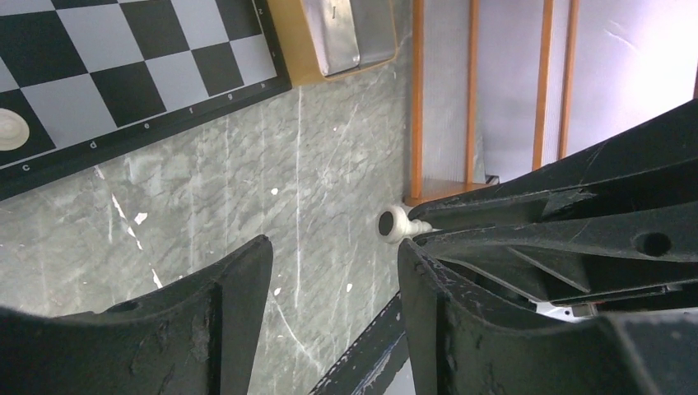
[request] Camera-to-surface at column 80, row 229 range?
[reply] 21.4cm
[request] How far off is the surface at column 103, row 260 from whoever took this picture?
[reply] 22.5cm
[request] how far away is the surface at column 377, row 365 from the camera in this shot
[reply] 47.2cm
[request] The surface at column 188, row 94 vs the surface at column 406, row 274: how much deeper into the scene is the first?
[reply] 11.3cm
